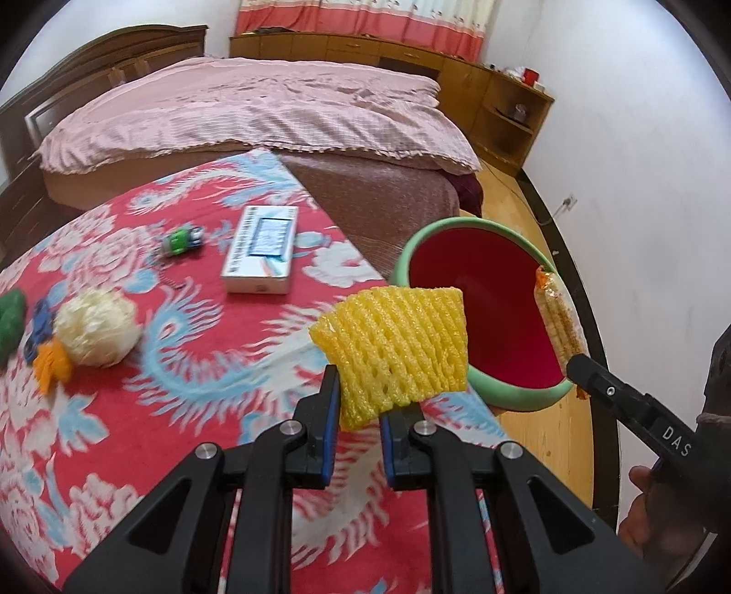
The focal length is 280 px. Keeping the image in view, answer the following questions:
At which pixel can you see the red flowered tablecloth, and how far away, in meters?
(137, 411), 0.129 meters

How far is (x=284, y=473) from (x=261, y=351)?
4.83 inches

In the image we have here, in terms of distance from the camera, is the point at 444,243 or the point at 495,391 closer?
the point at 495,391

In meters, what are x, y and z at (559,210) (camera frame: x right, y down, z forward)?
(1.170, -0.542, 1.297)

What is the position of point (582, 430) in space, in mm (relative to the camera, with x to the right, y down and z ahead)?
(834, 482, 734)

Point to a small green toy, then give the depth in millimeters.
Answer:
(181, 239), 201 millimeters

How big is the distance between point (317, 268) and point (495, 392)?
0.172 meters

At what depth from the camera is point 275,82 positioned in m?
0.896

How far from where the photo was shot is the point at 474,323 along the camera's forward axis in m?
0.440

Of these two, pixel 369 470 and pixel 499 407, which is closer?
pixel 369 470

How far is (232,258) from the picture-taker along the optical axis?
0.631ft

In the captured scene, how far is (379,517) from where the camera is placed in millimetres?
123

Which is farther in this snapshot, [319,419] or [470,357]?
[470,357]

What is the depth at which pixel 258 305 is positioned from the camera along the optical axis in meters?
0.194

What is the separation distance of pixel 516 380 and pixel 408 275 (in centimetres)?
24.9

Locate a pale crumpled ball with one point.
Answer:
(98, 327)

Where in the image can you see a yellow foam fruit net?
[395,348]

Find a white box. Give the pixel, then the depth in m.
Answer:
(262, 250), 0.201 m

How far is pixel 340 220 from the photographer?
65.1cm

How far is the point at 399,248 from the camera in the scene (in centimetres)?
68.0

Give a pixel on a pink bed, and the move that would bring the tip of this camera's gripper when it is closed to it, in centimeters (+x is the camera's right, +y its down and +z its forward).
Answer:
(255, 104), offset (-29.8, -58.8, 47.2)

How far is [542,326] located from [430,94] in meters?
1.349

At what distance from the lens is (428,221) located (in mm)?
631
